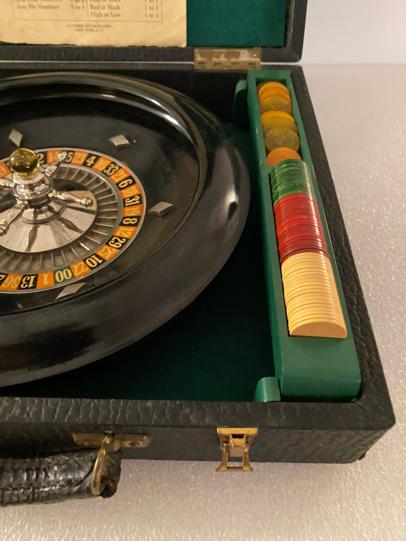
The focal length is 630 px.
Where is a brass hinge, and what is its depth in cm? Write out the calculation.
Location: (227, 59)
Opposite edges: (194, 59), (260, 58)
Span in pixels = sqrt((260 - 194)^2 + (59 - 58)^2) = 66 px
Real span: about 6.7 cm
Distance from the camera = focal length * real span / span in pixels = 630 * 6.7 / 66 = 64.0 cm
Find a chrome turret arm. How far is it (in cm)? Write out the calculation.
Location: (70, 198)
Opposite edges: (48, 193), (92, 203)
Span in pixels = sqrt((92 - 48)^2 + (203 - 193)^2) = 45 px
Real span: about 3.7 cm
Distance from the camera = focal length * real span / span in pixels = 630 * 3.7 / 45 = 51.8 cm
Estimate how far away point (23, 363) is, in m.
0.41
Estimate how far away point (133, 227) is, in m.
0.51
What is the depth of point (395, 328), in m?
0.55
